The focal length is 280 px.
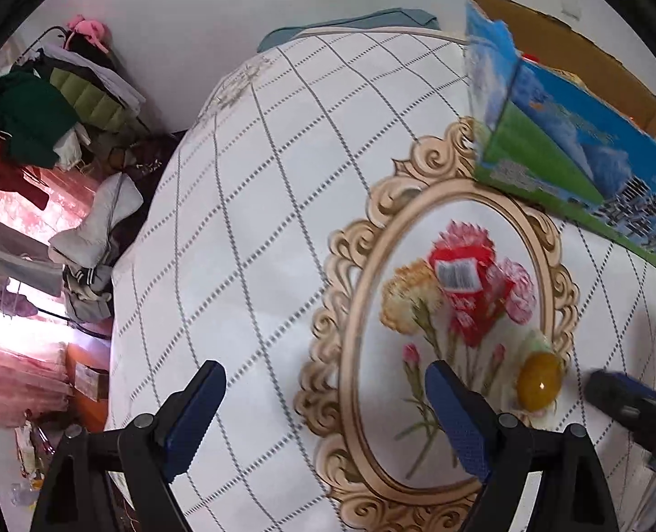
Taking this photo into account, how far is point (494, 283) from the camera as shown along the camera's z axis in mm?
165

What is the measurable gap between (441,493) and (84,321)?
1.557 meters

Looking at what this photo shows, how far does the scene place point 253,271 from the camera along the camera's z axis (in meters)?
0.202

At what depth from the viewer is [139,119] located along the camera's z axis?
4.466 feet

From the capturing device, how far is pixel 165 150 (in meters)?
1.514

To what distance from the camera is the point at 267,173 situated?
21.6cm

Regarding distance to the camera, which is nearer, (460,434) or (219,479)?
(460,434)

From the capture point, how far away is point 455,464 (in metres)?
0.140

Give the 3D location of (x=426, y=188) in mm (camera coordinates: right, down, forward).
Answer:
(72, -58, 192)

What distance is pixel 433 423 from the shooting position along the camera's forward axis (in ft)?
0.500

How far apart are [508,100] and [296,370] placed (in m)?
0.218

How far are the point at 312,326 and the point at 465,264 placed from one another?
11.1 cm

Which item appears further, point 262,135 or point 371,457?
point 262,135

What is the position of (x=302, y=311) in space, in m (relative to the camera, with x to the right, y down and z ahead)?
(-0.017, 0.030, 0.186)

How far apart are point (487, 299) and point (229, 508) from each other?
0.865 ft

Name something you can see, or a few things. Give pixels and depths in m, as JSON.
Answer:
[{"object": "amber jelly cup", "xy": [540, 381], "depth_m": 0.139}, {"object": "red snack packet", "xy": [470, 286], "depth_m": 0.168}, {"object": "tablecloth", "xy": [254, 250], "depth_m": 0.205}]

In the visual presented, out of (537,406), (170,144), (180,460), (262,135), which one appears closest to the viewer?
(180,460)

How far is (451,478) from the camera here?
138mm
